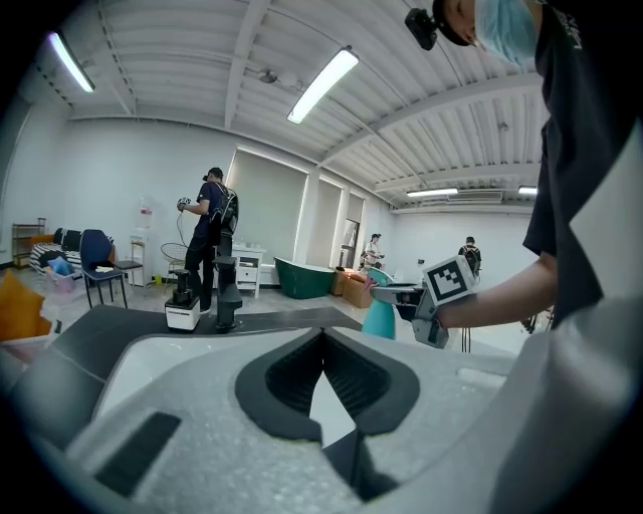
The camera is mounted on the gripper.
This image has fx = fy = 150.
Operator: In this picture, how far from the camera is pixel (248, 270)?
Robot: 225 cm
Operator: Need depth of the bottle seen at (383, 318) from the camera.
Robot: 31 cm
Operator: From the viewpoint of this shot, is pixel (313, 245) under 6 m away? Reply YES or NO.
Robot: YES
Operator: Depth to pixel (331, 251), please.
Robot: 376 cm
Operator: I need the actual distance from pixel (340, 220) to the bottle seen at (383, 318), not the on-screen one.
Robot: 357 cm
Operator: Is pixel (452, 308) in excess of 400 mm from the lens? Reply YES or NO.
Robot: NO
